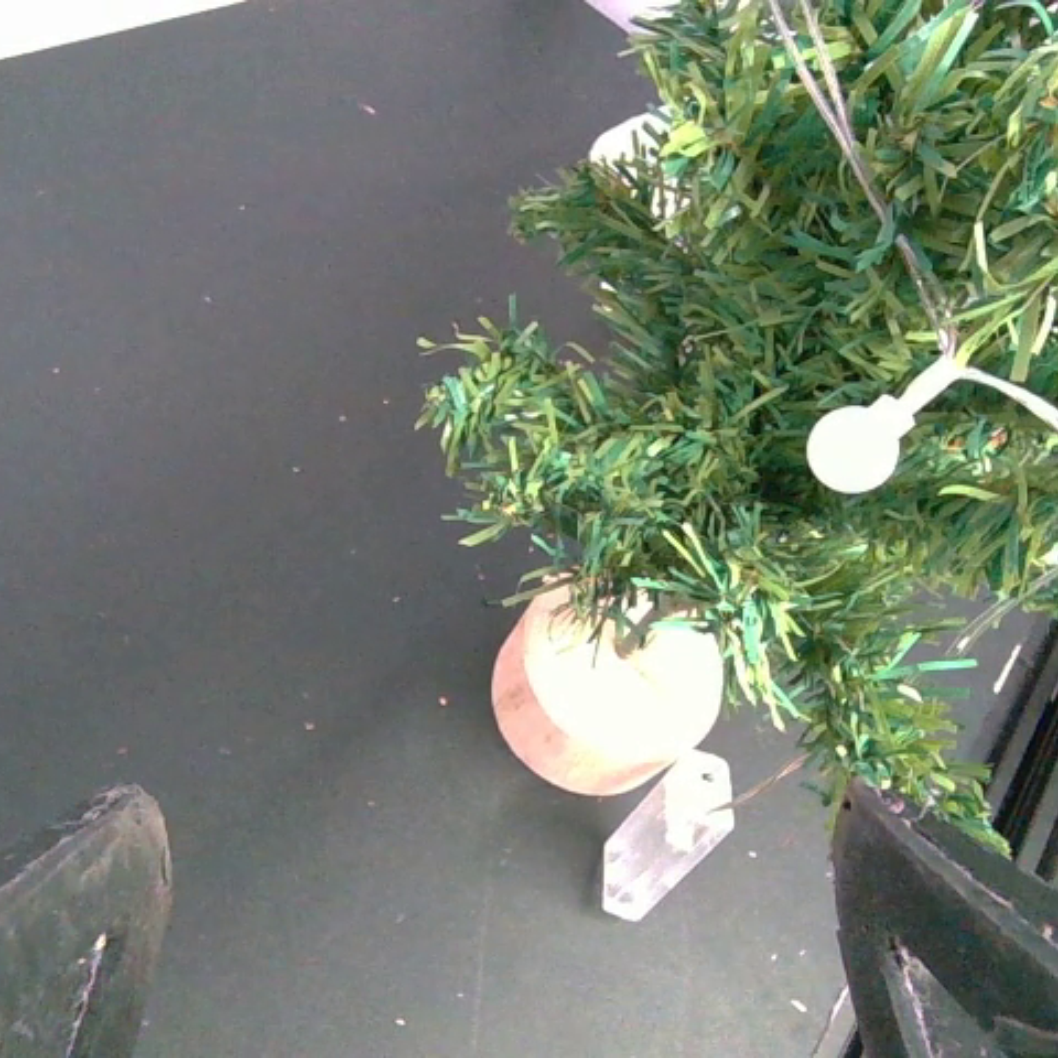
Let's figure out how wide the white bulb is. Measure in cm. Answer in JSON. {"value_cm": 1.5}
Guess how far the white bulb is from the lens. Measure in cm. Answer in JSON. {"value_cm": 15.4}
